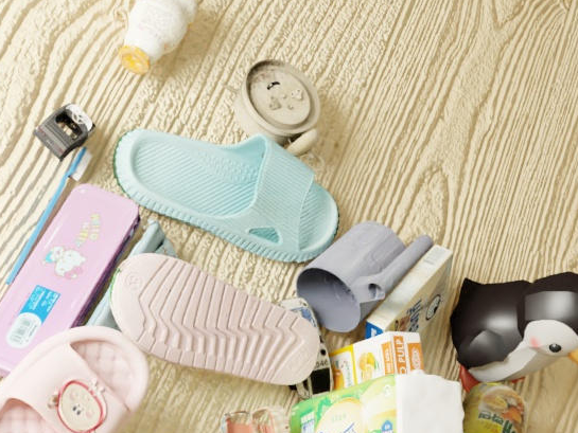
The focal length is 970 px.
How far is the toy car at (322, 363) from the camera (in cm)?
103.1
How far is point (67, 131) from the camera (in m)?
0.921
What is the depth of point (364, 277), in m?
1.002
